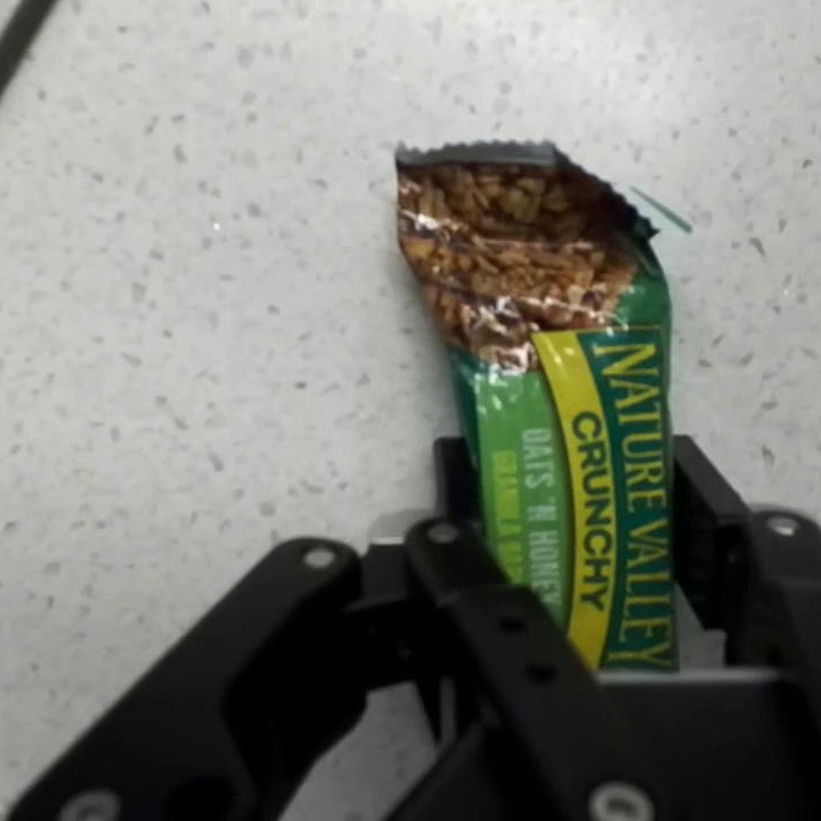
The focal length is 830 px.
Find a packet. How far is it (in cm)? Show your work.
Position in the image: (525, 237)
Endpoints: (463, 424), (667, 381)
Span in pixels = sqrt((667 - 463)^2 + (424 - 381)^2) = 208 px
True span ≈ 3.7 cm
Depth = focal length * true span / span in pixels = 830 * 3.7 / 208 = 14.8 cm
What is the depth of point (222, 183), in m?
0.169
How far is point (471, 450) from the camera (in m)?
0.153
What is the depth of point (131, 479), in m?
0.173
